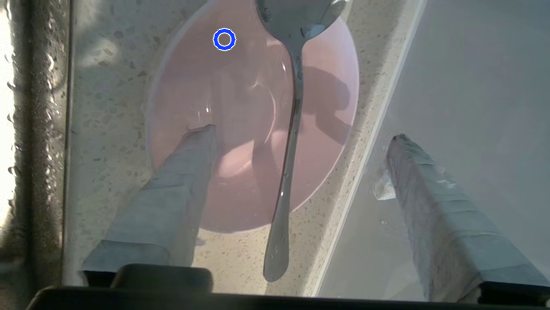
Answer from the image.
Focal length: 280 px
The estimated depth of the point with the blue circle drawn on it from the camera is 14.7 cm.
